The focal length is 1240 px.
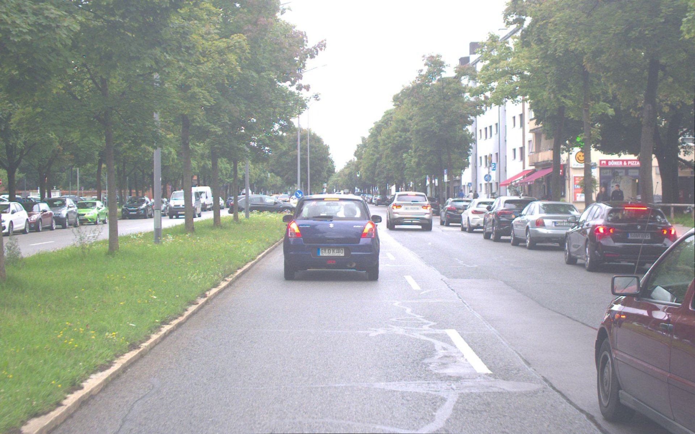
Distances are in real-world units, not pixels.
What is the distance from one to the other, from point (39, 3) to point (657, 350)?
34.2ft

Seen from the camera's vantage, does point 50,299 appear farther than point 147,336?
Yes

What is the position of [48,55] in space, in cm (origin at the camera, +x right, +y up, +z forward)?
(-367, 193, 1535)

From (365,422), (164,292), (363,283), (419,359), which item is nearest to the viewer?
(365,422)

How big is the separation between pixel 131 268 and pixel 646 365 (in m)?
14.0

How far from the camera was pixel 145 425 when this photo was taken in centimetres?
814

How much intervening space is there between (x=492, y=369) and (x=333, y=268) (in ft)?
35.1

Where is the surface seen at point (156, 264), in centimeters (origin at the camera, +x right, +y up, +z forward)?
(-324, -88, 2127)

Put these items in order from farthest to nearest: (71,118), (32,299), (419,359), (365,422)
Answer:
(71,118), (32,299), (419,359), (365,422)

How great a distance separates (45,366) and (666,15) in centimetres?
1923

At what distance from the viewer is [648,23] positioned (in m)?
25.1

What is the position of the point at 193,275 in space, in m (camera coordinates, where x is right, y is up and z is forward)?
(-2.22, -0.92, 18.18)

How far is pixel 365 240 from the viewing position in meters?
20.8

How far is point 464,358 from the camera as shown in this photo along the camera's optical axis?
11.5m

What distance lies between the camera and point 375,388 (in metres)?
9.57

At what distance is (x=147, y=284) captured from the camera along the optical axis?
1727 cm

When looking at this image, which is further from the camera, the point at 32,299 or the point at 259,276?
the point at 259,276

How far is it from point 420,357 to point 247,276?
33.4 feet

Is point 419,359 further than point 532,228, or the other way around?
point 532,228

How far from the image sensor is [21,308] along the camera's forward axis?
13969 millimetres

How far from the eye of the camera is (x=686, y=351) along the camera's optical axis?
6.43 m

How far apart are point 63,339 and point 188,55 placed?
6.98m

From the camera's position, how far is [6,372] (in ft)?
29.3
